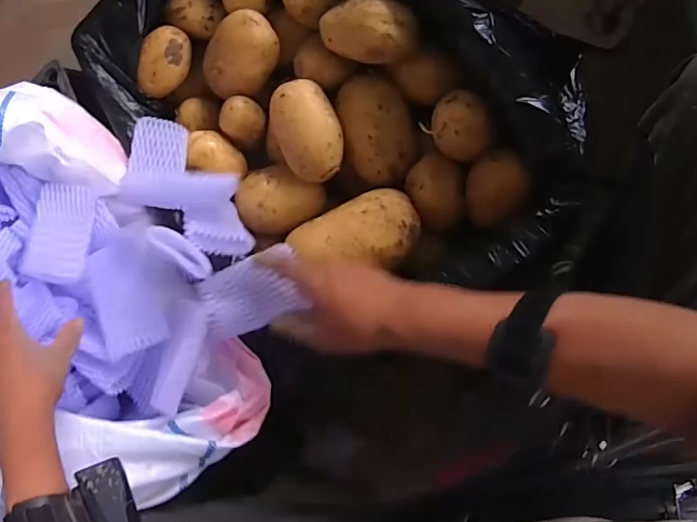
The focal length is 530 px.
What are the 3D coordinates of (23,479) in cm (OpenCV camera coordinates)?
(-21.2, 14.8, 28.2)

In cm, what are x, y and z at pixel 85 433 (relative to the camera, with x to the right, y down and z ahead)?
(-21.9, 14.7, 38.9)

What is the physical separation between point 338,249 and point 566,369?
0.254 metres

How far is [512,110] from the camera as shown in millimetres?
416

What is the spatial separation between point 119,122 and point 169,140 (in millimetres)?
69

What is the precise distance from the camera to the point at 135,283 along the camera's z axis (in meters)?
0.455

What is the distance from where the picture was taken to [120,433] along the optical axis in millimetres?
399

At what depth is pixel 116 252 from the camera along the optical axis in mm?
462

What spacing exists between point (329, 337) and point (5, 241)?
1.032 feet

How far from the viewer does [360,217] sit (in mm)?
480

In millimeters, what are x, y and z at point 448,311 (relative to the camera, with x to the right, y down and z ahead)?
(60, 30, 313)

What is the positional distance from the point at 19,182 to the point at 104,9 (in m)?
0.227

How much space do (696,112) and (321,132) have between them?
1.062 feet

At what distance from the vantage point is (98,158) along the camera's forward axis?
0.465 metres

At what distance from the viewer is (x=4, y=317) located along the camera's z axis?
1.170 feet

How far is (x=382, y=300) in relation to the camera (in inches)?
13.27

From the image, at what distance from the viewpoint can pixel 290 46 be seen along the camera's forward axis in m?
0.533
